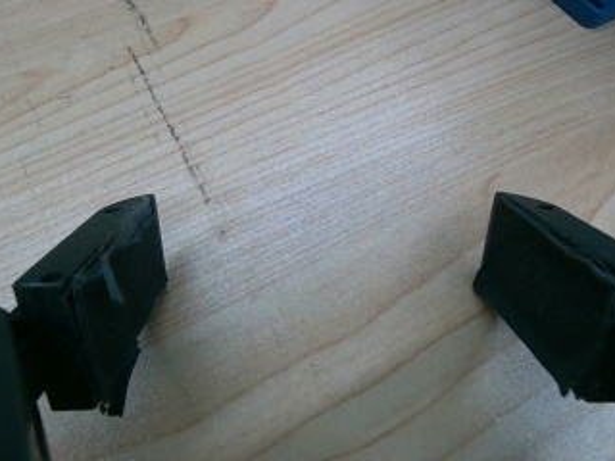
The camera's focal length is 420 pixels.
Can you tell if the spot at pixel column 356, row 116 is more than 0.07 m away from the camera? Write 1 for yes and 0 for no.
1

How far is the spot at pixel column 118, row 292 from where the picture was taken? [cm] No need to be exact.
It's about 7 cm away.

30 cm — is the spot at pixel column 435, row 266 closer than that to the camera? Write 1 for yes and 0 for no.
1

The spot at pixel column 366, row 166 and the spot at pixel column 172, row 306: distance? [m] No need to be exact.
roughly 0.07 m

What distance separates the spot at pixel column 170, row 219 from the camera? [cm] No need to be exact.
Its depth is about 11 cm.

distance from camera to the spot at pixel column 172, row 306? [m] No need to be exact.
The spot at pixel column 172, row 306 sits about 0.10 m away.

